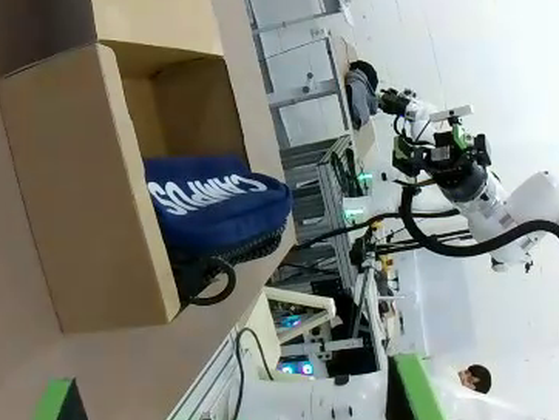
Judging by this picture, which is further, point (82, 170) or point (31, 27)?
point (31, 27)

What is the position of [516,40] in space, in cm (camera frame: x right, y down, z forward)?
(173.4, -121.8, 369.3)

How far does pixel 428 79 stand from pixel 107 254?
3.895m

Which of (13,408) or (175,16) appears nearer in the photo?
(13,408)

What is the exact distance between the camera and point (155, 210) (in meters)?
0.365

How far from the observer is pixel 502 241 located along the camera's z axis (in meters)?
0.860

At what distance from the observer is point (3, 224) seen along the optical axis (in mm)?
322

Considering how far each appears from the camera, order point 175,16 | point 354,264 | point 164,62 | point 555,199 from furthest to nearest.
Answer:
point 354,264, point 555,199, point 164,62, point 175,16

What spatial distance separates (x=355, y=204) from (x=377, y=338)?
63.5 centimetres

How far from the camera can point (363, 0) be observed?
389.1 centimetres

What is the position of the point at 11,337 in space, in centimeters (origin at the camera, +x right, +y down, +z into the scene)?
(-16.4, 7.9, 31.0)

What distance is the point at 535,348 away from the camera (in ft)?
12.627

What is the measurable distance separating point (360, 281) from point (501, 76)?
7.101ft

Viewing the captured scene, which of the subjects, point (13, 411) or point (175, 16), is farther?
point (175, 16)

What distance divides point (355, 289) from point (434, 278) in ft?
1.445

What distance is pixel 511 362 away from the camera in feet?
12.746

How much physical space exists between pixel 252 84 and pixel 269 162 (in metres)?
0.136

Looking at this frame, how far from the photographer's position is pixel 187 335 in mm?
548

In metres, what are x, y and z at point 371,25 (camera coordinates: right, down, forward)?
(0.689, -1.348, 3.923)

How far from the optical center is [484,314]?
3878mm

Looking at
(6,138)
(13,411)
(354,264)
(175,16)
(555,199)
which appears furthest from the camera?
(354,264)

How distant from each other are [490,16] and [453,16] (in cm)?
27.7

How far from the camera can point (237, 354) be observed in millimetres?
1001
